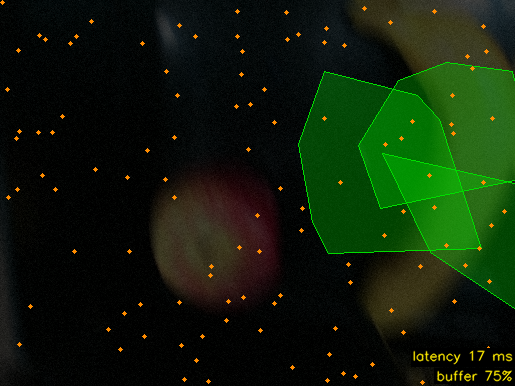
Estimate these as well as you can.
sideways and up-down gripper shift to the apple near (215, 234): Left by 1 cm; up by 3 cm
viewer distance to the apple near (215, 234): 20 cm
